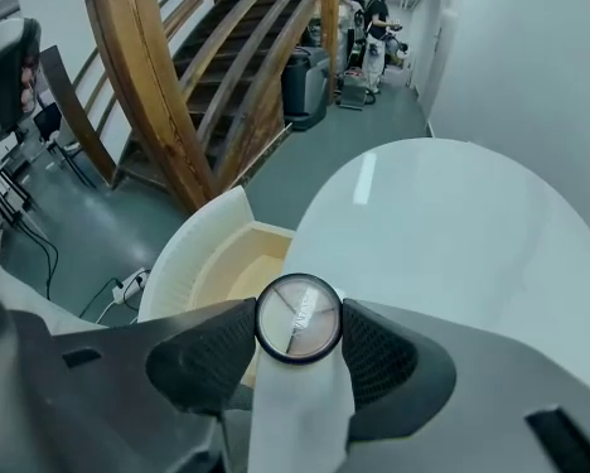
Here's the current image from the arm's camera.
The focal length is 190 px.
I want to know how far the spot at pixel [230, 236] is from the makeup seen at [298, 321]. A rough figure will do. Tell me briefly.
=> The distance is about 24 cm.
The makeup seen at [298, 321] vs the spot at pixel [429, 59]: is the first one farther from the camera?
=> No
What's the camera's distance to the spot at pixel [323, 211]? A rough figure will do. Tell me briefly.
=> The spot at pixel [323, 211] sits about 16 cm away.
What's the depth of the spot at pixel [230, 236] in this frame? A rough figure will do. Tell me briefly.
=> It's roughly 31 cm from the lens.
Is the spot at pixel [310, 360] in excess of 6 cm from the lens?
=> Yes
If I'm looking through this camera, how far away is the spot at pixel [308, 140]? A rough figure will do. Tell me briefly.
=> Approximately 154 cm.
